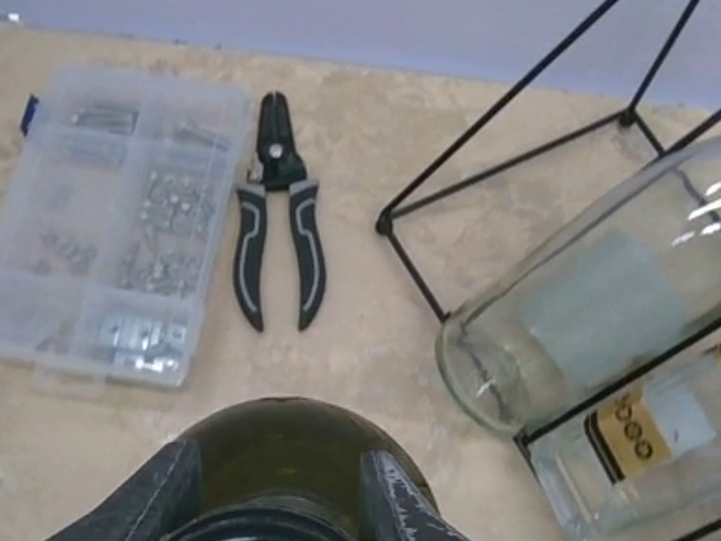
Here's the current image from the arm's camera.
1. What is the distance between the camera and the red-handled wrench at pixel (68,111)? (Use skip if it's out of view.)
skip
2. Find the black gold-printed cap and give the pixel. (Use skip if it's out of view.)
skip
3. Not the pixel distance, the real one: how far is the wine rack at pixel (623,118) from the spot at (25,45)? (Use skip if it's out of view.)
~0.436 metres
